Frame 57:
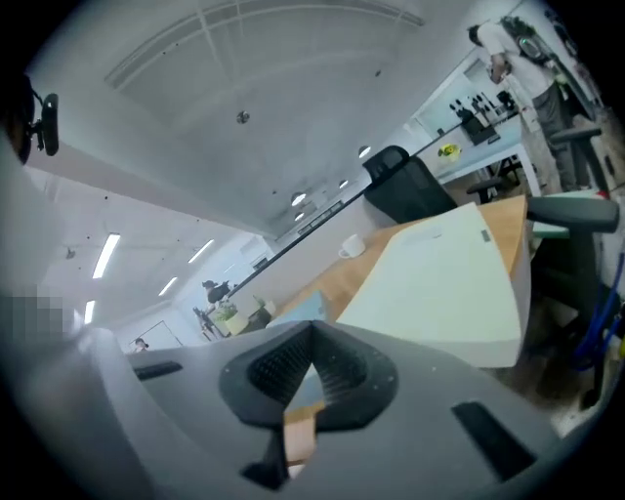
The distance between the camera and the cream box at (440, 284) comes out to fourteen centimetres.
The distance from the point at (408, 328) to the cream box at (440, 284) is seven centimetres.
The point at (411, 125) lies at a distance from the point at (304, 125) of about three hundred sixty-two centimetres.
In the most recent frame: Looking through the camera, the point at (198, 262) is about four hundred fifty-two centimetres away.
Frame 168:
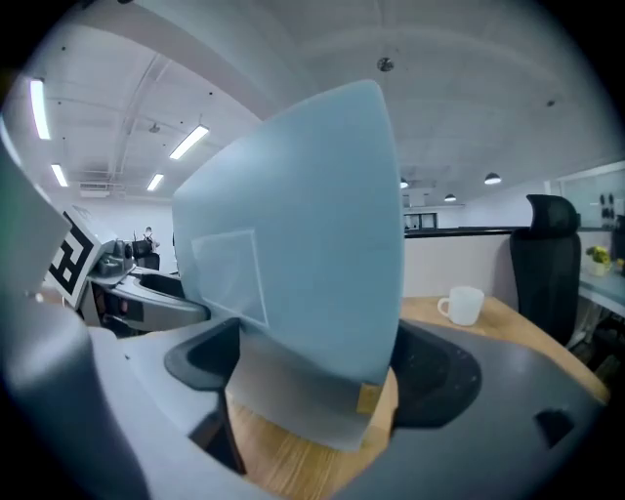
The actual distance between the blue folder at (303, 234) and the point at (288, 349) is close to six centimetres.
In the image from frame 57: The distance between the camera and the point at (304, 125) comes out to three hundred three centimetres.
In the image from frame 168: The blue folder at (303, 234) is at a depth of five centimetres.
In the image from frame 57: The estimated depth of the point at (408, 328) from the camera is fourteen centimetres.
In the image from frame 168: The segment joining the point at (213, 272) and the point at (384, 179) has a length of eleven centimetres.
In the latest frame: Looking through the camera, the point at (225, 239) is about eight centimetres away.
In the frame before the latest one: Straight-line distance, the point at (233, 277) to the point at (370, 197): five hundred fifty centimetres.
